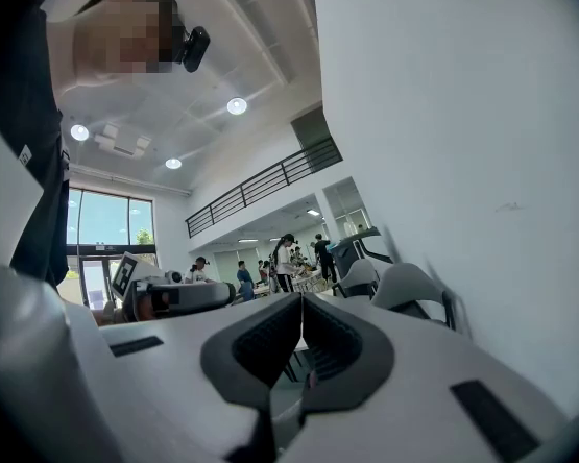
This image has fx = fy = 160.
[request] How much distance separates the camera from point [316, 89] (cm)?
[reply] 366.0 centimetres
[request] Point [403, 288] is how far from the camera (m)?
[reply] 0.880 metres
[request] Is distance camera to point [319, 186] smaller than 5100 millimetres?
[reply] yep
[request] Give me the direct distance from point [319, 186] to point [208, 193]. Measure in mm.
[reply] 4150 millimetres
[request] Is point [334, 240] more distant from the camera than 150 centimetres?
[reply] yep
